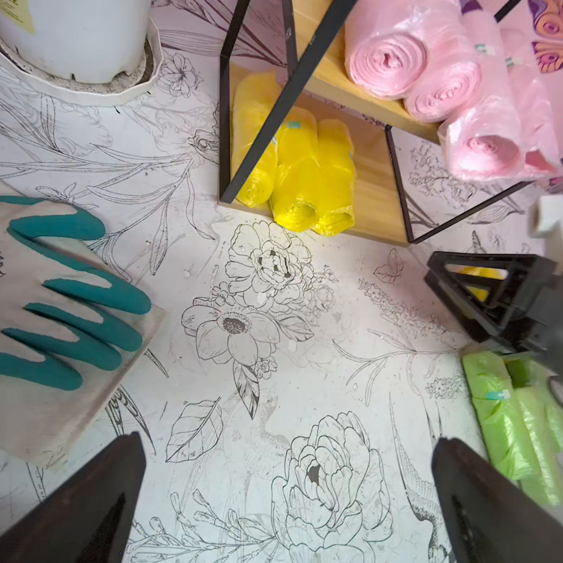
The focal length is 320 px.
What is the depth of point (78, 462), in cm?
22.6
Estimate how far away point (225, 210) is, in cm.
34.9
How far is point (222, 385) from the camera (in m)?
0.289
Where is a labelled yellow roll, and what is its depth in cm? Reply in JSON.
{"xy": [332, 192], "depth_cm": 35.6}
